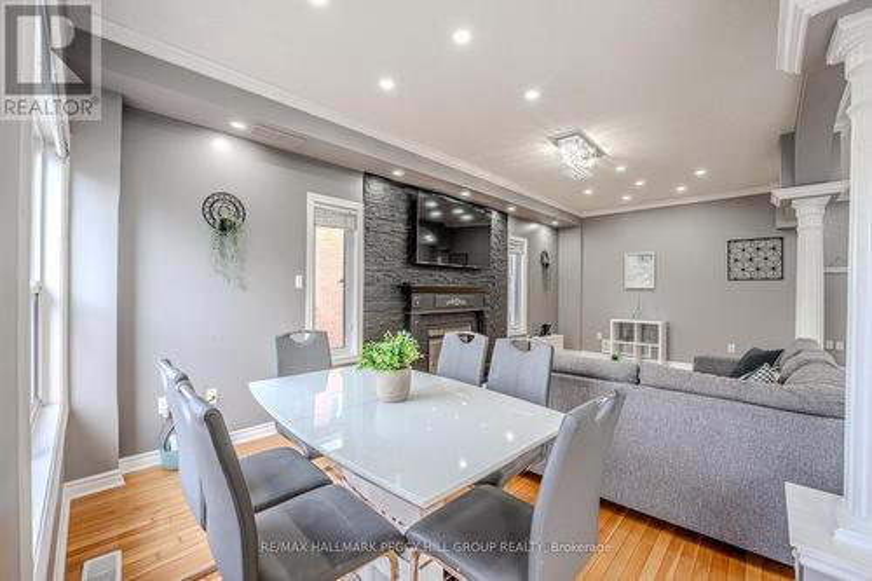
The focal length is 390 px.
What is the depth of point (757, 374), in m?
2.572
